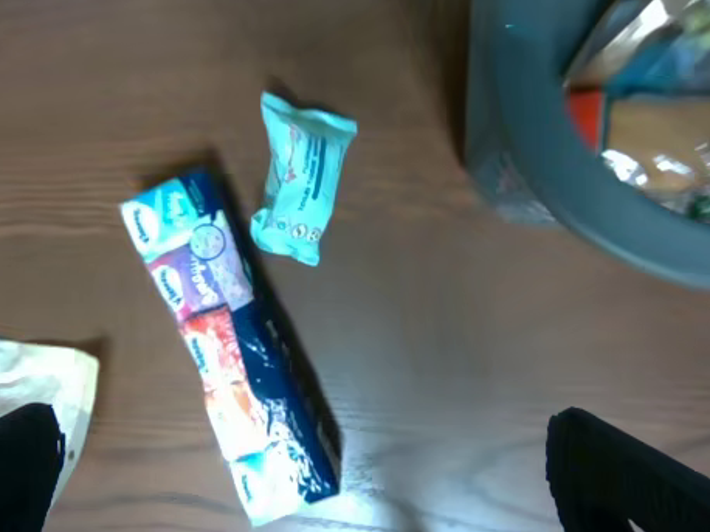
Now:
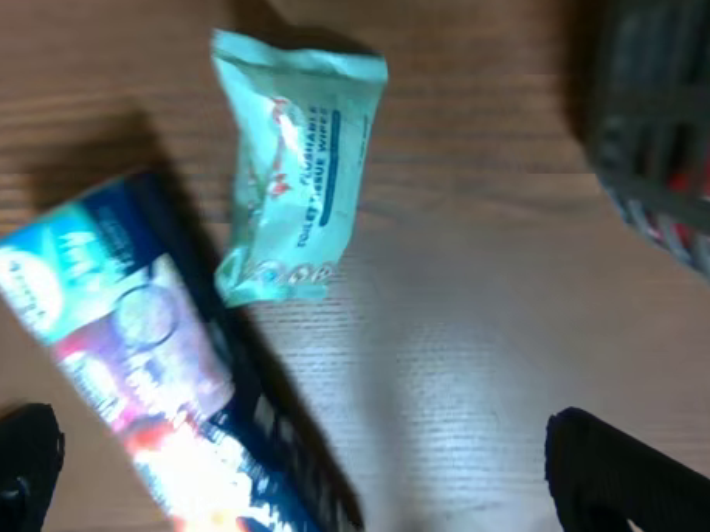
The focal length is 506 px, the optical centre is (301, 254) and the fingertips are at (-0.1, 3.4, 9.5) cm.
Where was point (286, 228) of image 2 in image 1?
[293, 198]
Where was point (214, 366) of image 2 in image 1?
[243, 279]
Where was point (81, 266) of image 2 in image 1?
[174, 211]
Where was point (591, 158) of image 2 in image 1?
[471, 178]
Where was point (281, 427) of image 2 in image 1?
[282, 344]
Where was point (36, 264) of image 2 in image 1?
[148, 211]
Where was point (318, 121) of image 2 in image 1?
[313, 140]
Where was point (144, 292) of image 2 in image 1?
[208, 228]
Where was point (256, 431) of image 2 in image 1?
[265, 329]
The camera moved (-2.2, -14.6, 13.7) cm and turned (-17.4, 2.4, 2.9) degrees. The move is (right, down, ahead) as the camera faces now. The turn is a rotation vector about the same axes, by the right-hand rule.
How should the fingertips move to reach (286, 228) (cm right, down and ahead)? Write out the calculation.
Match in image 1: (293, 198)
Lens distortion: small
Without the rotation = (293, 198) rotated by (17.4, -2.4, -2.9) degrees = (263, 33)
Shift in y = 33 - 228 = -195 px
Pixels from centre = 33 - 254 = -221 px
Depth = (focal length * move down - pixels from centre * move ahead) / shift = (506 * (-14.6) - (-221) * 13.7) / (-195) = (-7387.6 - (-3027.7)) / (-195) = -4359.9 / (-195) = 22.4 cm
Right of the camera = (x - centre x) * depth / focal length = (286 - 301) * 22.4 / 506 = -0.7 cm
Down from the camera = (y - centre y) * depth / focal length = (228 - 254) * 22.4 / 506 = -1.2 cm
From the fingertips = (right, down, depth) - fingertips = (-0.7, -1.2, 22.4) - (-0.1, 3.4, 9.5) = (-0.6, -4.6, 12.9) cm
Would the fingertips close on that exact spot? no
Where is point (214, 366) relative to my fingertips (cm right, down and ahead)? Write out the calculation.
Match in image 1: (243, 279)
Lens distortion: small
Without the rotation = (243, 279) rotated by (17.4, -2.4, -2.9) degrees = (216, 126)
Shift in y = 126 - 366 = -240 px
Pixels from centre = 126 - 254 = -128 px
Depth = (focal length * move down - pixels from centre * move ahead) / shift = (506 * (-14.6) - (-128) * 13.7) / (-240) = (-7387.6 - (-1753.6)) / (-240) = -5634 / (-240) = 23.5 cm
Right of the camera = (x - centre x) * depth / focal length = (214 - 301) * 23.5 / 506 = -4.0 cm
Down from the camera = (y - centre y) * depth / focal length = (366 - 254) * 23.5 / 506 = 5.2 cm
From the fingertips = (right, down, depth) - fingertips = (-4.0, 5.2, 23.5) - (-0.1, 3.4, 9.5) = (-3.9, 1.8, 14.0) cm
Would the fingertips close on that exact spot? no
